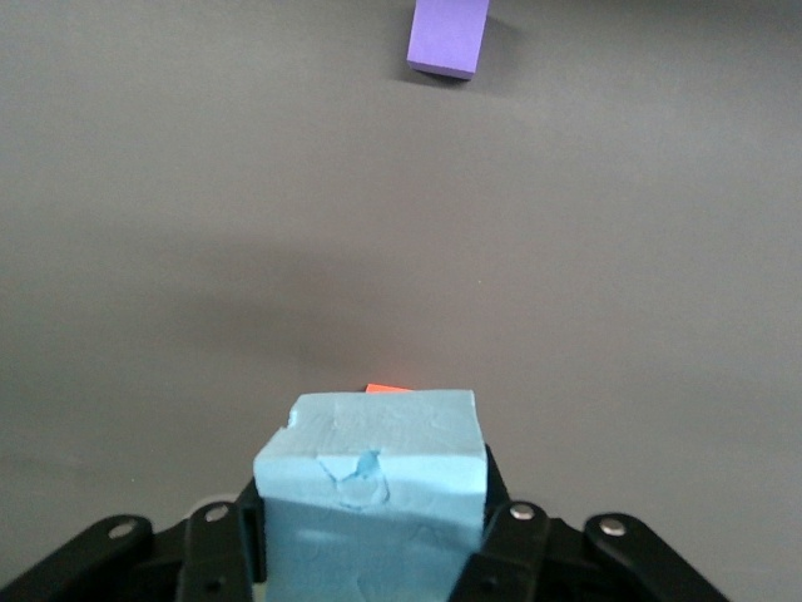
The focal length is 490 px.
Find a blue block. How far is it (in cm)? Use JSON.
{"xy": [371, 482], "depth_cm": 12.9}
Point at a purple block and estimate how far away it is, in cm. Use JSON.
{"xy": [446, 25], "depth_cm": 41.2}
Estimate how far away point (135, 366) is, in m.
0.61
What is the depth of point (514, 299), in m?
0.55
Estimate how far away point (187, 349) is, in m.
0.60
